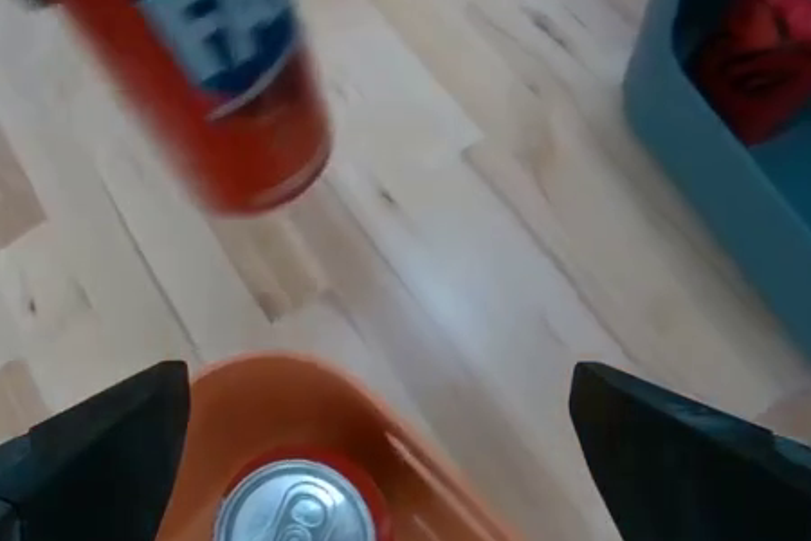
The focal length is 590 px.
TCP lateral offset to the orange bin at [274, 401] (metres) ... left by 0.034
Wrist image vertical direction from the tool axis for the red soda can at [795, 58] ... up
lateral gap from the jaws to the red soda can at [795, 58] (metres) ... right by 0.193
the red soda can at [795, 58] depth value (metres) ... 0.253
